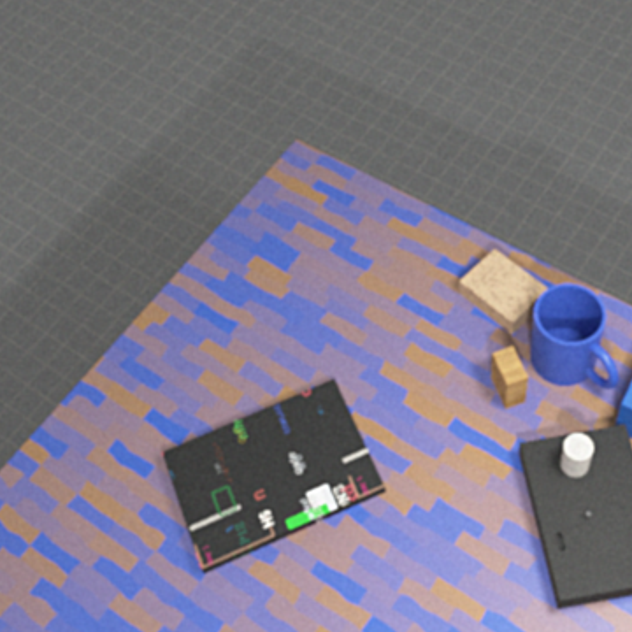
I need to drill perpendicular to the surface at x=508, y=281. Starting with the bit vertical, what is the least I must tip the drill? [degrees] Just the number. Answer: 0
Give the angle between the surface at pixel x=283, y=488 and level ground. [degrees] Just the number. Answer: 0
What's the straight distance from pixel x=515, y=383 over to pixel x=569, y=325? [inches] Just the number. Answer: 5
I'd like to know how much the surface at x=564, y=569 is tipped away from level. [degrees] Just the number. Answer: 1
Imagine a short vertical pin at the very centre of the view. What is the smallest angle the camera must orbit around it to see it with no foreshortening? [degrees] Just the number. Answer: 59
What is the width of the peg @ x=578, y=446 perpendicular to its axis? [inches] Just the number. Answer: 1
